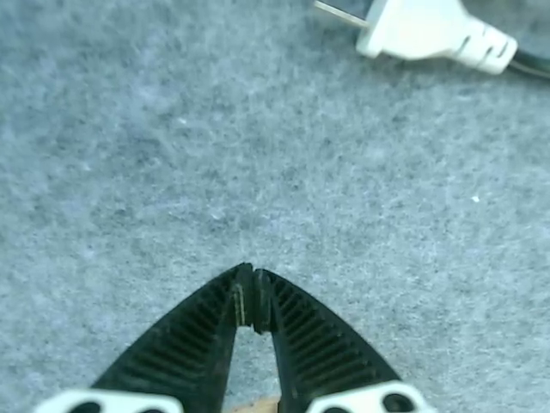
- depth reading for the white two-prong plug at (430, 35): 3.7 inches.
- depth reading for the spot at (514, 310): 5.7 inches.
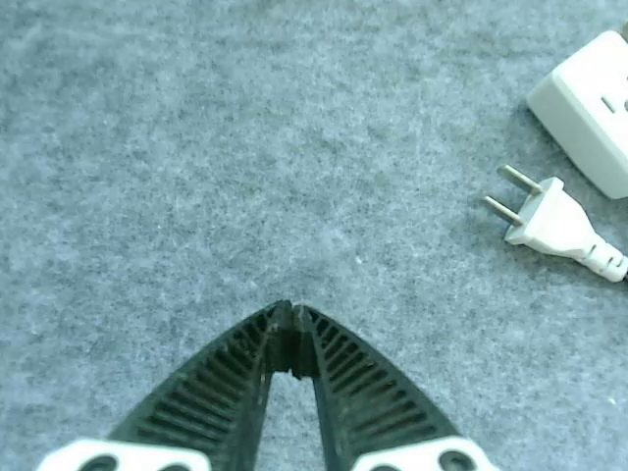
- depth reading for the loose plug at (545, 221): 5.5 inches.
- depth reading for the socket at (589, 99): 5.4 inches.
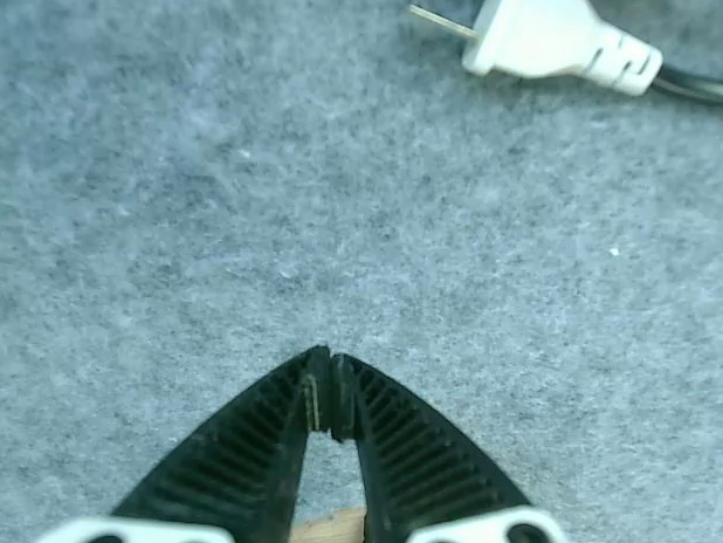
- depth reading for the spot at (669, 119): 4.6 inches.
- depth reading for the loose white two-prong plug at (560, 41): 4.0 inches.
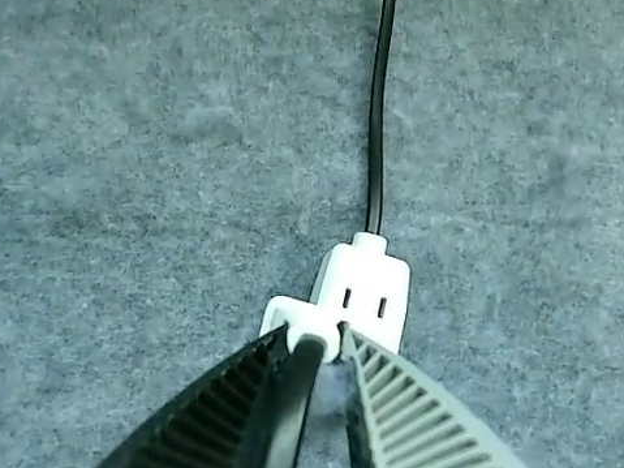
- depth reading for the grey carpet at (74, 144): 7.8 inches.
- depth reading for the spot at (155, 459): 3.4 inches.
